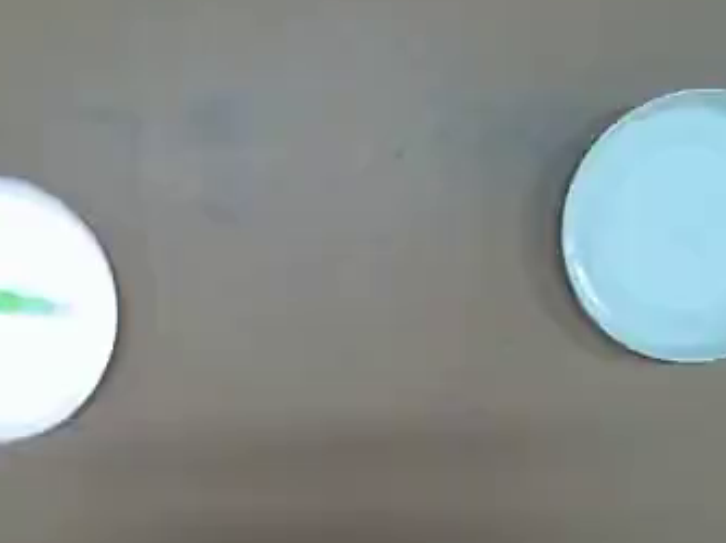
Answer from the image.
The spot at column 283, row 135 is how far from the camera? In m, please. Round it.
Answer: 0.60 m
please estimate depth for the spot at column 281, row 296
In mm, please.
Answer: 600 mm
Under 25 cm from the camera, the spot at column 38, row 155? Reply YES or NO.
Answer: NO
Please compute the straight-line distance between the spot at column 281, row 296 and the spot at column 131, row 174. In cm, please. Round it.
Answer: 14 cm
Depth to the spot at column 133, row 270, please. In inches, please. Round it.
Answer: 23 in
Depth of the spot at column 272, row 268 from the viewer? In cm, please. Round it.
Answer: 60 cm
